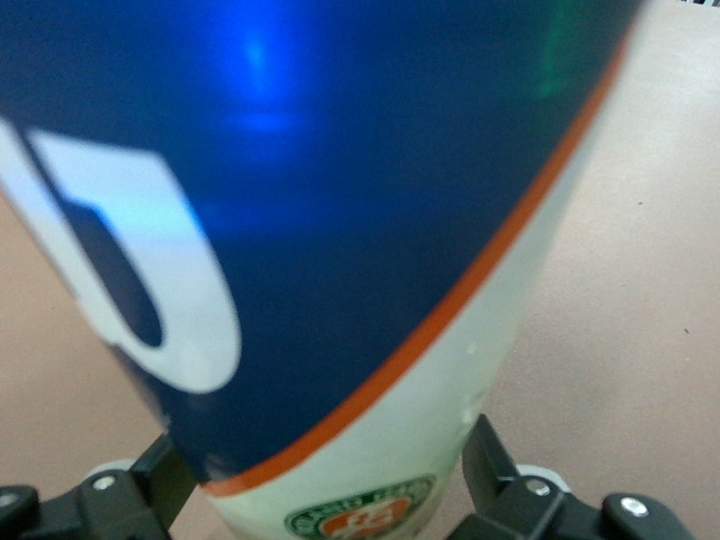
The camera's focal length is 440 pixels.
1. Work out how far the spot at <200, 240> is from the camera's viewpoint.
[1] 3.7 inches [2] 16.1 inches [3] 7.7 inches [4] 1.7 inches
1
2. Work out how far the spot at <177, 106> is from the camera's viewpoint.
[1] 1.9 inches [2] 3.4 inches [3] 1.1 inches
2
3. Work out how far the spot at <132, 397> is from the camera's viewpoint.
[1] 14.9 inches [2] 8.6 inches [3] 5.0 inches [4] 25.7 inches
2
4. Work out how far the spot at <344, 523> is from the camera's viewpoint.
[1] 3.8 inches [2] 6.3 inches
1
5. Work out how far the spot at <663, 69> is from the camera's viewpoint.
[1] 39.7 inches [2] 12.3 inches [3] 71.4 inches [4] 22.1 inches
4
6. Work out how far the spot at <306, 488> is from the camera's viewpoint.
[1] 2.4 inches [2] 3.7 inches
2
